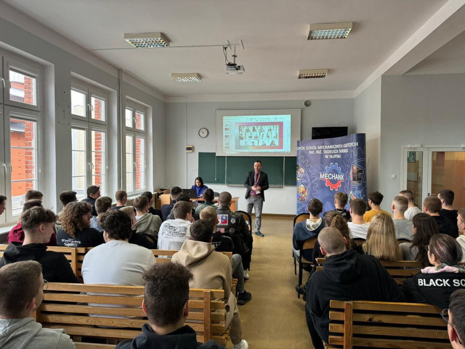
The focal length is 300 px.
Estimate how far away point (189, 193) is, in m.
6.715
